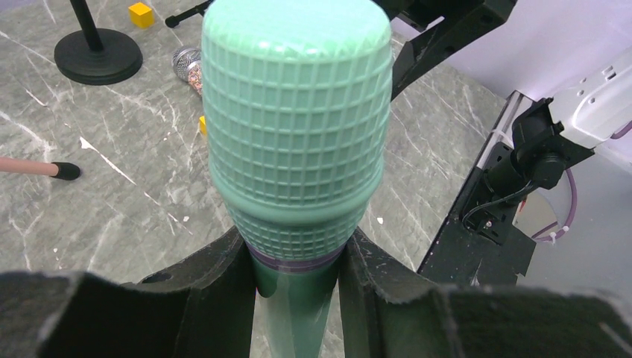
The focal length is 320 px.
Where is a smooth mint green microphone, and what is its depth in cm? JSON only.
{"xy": [296, 80], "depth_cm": 5.4}
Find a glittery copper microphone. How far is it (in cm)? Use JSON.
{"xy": [187, 55], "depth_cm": 45.1}
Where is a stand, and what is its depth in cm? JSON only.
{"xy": [98, 52], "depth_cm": 45.5}
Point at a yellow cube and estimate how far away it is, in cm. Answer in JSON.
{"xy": [141, 16], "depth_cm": 51.2}
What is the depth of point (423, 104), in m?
0.583
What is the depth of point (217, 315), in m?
0.072
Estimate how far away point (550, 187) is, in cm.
41.4
